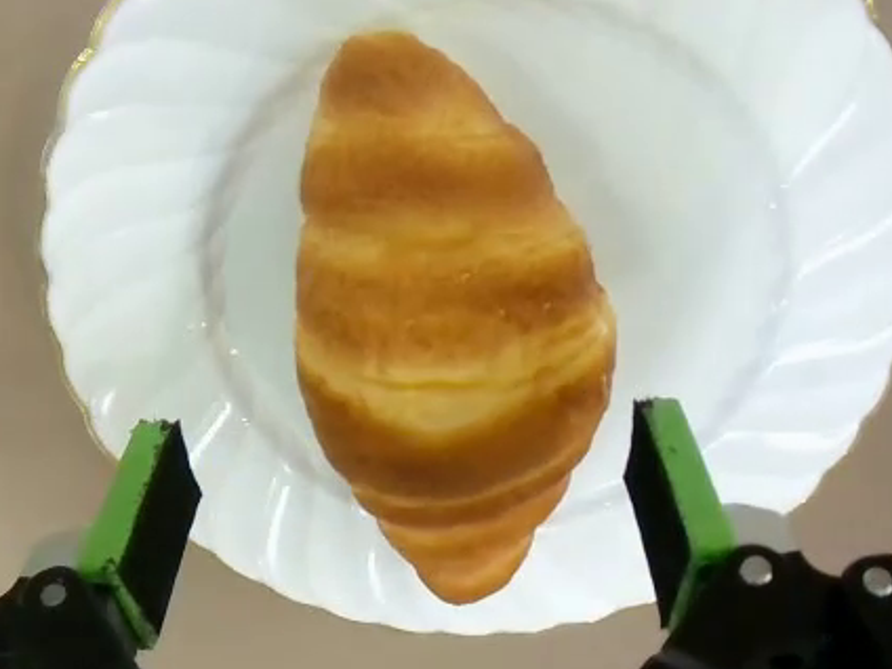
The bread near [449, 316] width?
around 6.6 centimeters
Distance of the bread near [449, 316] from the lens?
around 13.7 centimeters
